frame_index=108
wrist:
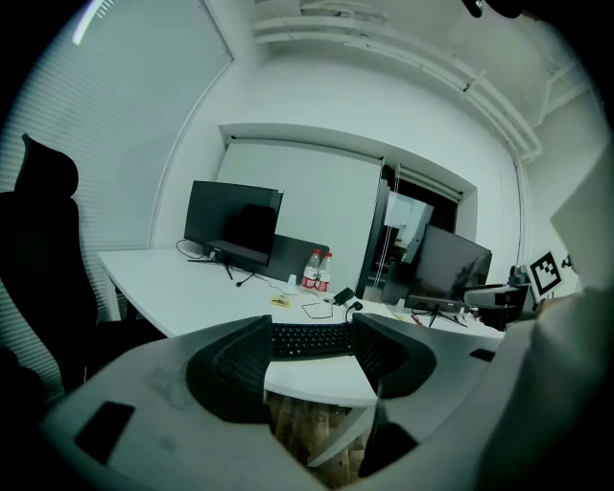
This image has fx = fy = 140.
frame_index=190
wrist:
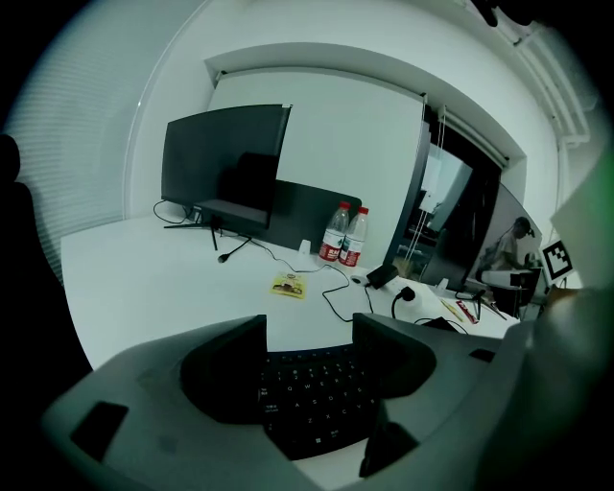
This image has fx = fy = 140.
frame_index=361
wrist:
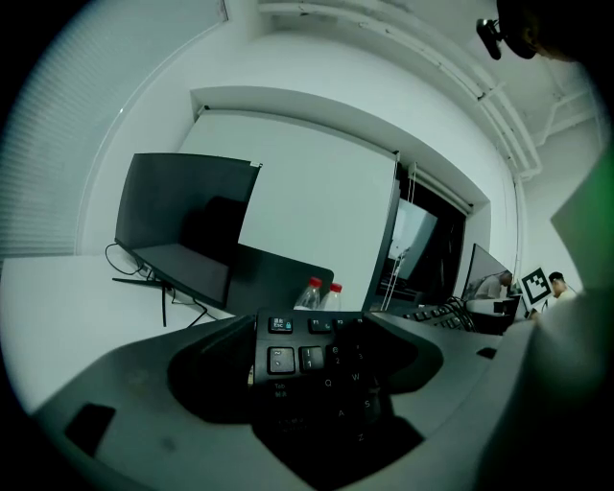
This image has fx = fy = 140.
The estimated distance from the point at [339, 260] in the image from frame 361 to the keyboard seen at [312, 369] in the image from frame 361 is 59 cm.
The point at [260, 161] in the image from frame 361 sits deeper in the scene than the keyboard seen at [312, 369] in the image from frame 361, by 55 cm.
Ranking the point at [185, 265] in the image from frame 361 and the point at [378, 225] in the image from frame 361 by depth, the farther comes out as the point at [378, 225] in the image from frame 361.
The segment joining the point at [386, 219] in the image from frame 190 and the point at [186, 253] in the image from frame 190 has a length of 81 cm.
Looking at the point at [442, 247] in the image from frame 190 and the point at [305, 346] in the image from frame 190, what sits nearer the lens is the point at [305, 346] in the image from frame 190.
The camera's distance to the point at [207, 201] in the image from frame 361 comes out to 29 cm.
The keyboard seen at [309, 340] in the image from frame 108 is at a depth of 31 cm.
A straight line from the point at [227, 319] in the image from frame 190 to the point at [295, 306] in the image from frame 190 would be 13 cm long.
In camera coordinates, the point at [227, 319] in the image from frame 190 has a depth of 20 cm.
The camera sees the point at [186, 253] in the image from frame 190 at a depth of 34 cm.
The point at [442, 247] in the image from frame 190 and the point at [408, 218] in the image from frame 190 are 33 cm apart.
